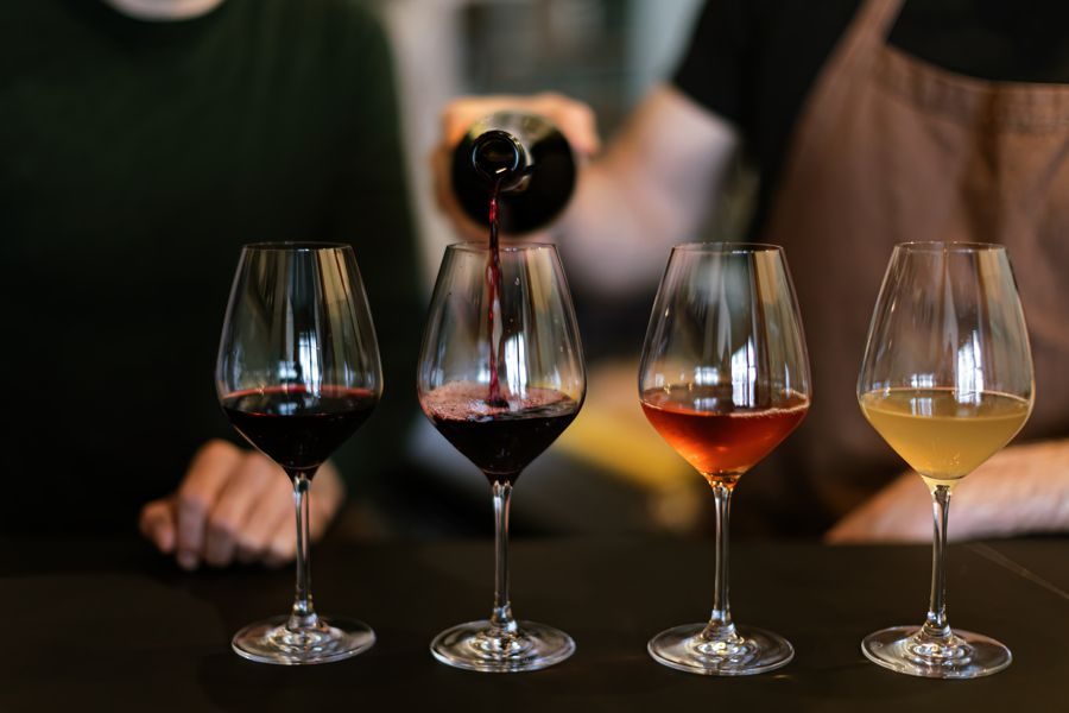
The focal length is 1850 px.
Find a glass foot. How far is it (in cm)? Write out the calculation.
Location: (936, 654)
Opposite edges: (861, 647), (1012, 660)
Size in pixels = sqrt((1012 - 861)^2 + (660 - 647)^2) = 152 px
Physical size ≈ 7.6 cm
Distance = focal length * physical size / size in pixels = 1850 * 7.6 / 152 = 92.5 cm
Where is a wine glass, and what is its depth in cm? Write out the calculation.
Location: (943, 414)
Opposite edges: (936, 677), (950, 243)
Size in pixels = sqrt((950 - 936)^2 + (677 - 243)^2) = 434 px
Physical size ≈ 22.1 cm
Distance = focal length * physical size / size in pixels = 1850 * 22.1 / 434 = 94.2 cm
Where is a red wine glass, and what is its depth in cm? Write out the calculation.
Location: (725, 410)
Opposite edges: (721, 674), (725, 246)
Size in pixels = sqrt((725 - 721)^2 + (674 - 246)^2) = 428 px
Physical size ≈ 21.8 cm
Distance = focal length * physical size / size in pixels = 1850 * 21.8 / 428 = 94.2 cm
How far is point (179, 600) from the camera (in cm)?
101.2
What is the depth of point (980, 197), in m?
1.399
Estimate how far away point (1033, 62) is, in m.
1.387
